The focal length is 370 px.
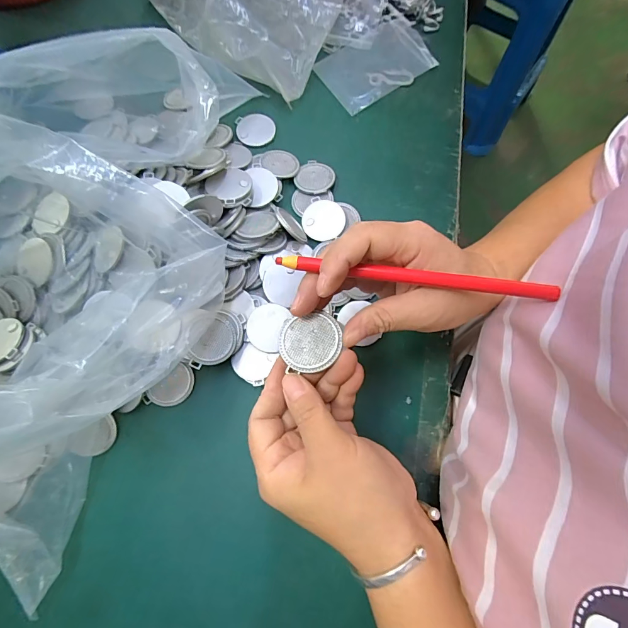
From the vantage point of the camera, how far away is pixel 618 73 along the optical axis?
1391 mm

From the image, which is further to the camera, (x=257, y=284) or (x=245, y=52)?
(x=245, y=52)

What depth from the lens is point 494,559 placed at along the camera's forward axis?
6.90 inches

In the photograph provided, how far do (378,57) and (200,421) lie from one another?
432 millimetres

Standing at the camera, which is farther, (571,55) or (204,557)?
(571,55)

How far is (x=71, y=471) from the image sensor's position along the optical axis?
26.9 cm

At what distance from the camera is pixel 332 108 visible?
1.335ft

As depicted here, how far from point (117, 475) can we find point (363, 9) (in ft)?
1.801

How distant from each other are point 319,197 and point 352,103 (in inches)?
5.34

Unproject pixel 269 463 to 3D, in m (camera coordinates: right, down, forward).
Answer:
(-0.025, 0.082, 0.201)

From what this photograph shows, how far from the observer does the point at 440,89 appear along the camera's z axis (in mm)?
409

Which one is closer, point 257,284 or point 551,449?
point 551,449

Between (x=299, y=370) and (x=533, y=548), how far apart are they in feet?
0.466

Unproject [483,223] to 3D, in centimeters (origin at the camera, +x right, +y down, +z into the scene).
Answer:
(55.8, -29.9, 120.1)

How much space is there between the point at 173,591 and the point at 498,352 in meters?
0.280

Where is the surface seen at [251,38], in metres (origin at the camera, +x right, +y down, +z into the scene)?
(-0.067, -0.295, 0.391)

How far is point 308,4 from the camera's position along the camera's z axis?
37.8 centimetres

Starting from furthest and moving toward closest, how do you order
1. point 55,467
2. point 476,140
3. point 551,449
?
point 476,140
point 55,467
point 551,449

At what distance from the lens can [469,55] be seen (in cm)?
128.9

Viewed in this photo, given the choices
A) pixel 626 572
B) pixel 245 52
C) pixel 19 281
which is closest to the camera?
pixel 626 572

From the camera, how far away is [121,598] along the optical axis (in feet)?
0.850

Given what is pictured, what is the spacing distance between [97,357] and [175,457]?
0.406 ft

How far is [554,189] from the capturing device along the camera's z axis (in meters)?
0.286
